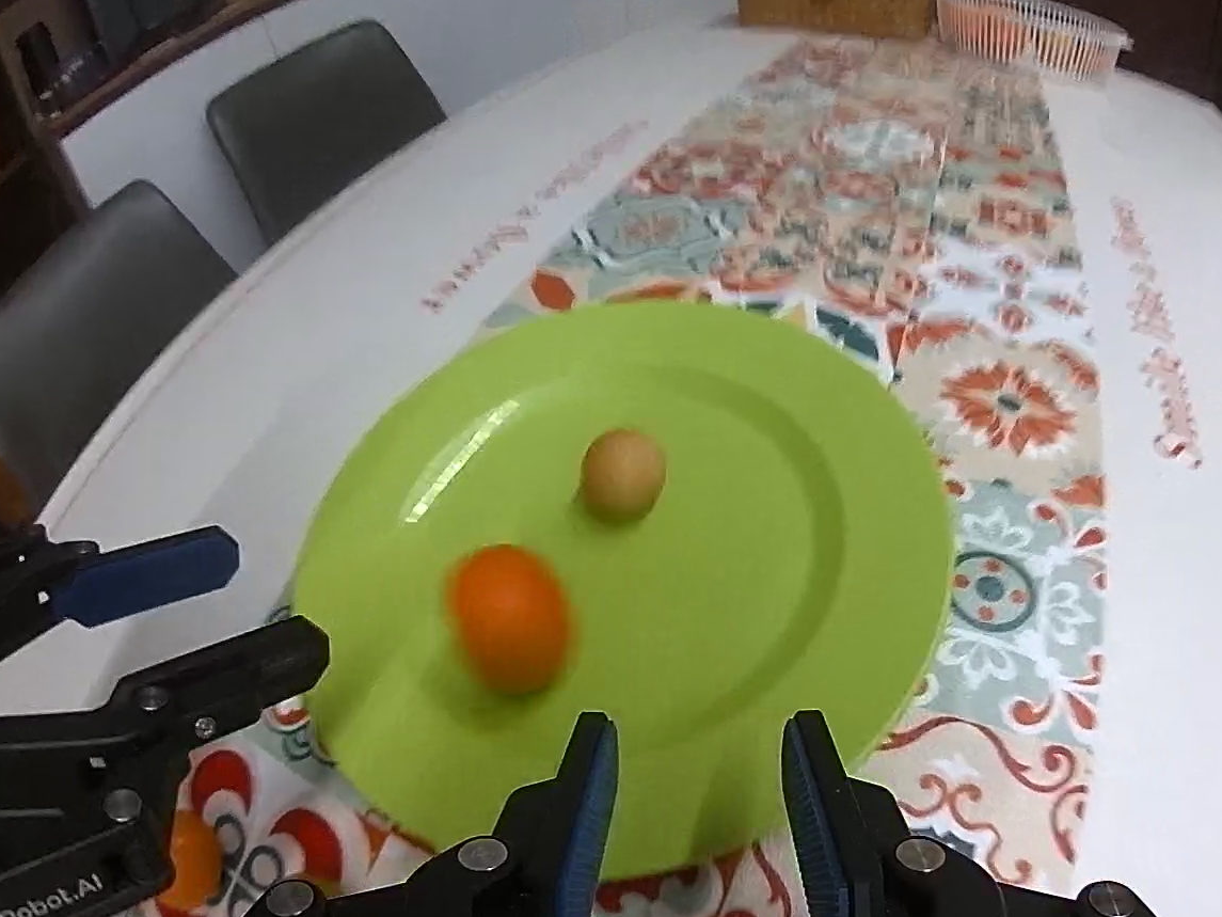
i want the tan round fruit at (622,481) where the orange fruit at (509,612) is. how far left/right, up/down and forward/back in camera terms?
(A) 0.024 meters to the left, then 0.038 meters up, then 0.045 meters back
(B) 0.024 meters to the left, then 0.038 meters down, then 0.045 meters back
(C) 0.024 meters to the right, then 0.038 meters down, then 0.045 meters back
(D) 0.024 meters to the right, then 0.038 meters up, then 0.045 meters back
B
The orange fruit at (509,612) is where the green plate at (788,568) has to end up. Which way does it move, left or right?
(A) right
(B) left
B
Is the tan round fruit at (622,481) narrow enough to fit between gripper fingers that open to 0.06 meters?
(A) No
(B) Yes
B
